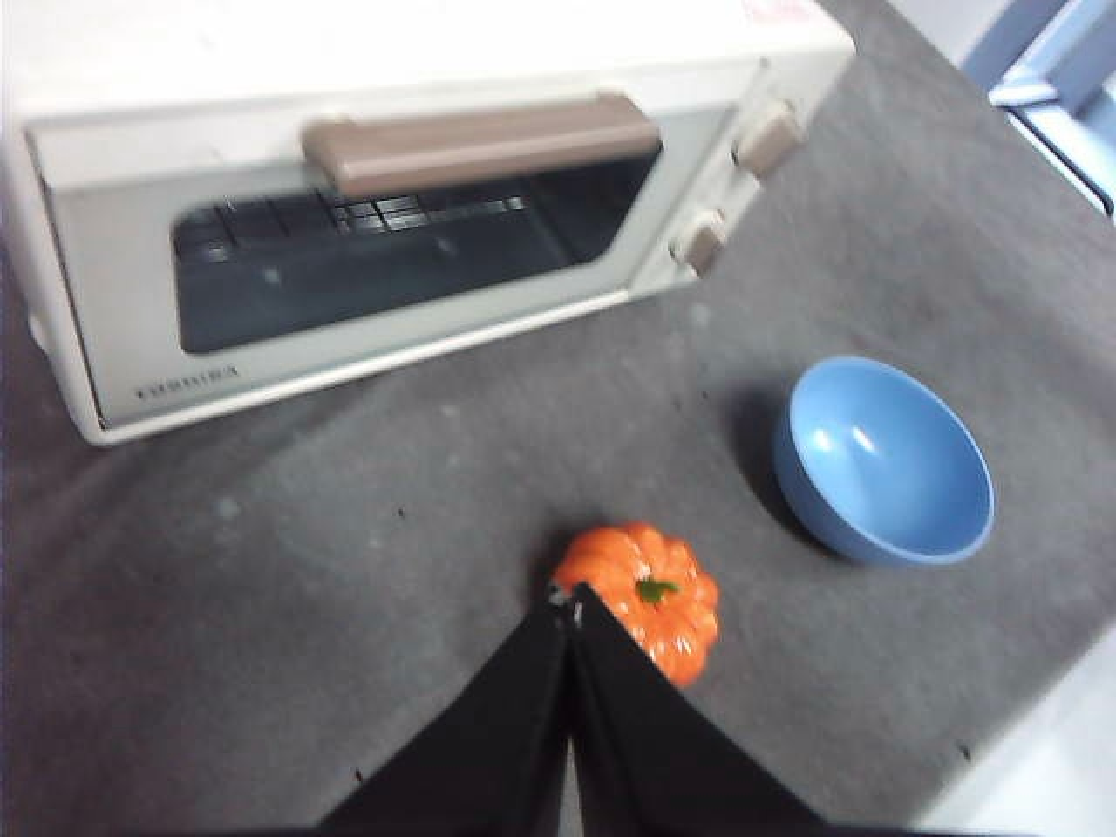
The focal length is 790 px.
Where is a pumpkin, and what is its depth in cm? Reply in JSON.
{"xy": [646, 574], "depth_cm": 37.8}
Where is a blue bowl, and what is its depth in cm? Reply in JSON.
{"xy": [881, 471], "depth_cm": 52.3}
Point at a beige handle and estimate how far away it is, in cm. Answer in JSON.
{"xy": [428, 152], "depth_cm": 26.1}
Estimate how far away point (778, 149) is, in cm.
40.7
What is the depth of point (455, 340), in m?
0.43
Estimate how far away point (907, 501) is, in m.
0.51
